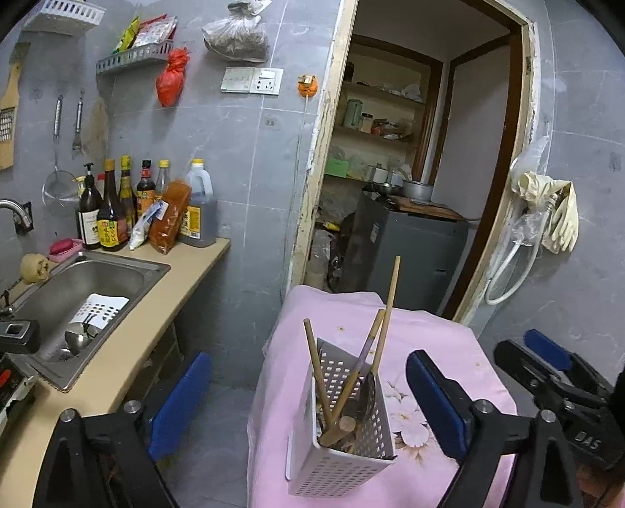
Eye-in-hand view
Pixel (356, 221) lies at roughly 62.0 in from the camera.
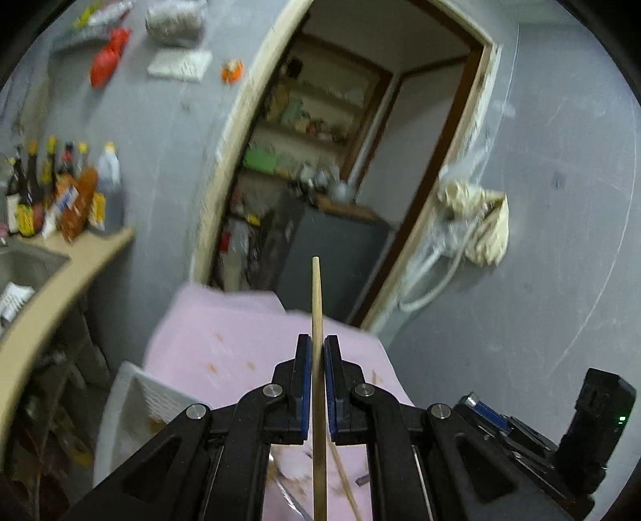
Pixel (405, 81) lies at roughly 51.7 in from the camera.
